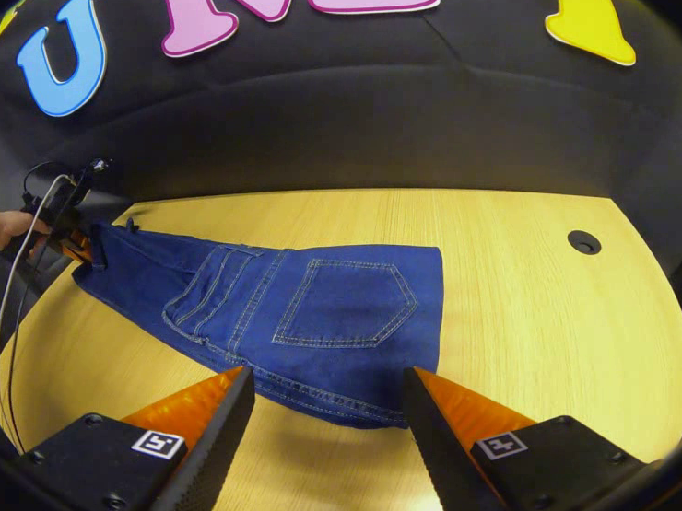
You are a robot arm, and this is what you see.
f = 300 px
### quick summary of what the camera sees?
A denim garment lies on a light wooden table in front of a black backdrop with colourful letters, with gripper jaws in the foreground and a hand holding another gripper at the left.

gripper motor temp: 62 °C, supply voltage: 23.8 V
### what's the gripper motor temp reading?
62 °C

### Find the distance between the wooden table at (554, 328) and the camera. Use millimetres.
244 millimetres.

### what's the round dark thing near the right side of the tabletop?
a cable grommet

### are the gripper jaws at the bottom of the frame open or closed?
They're open.

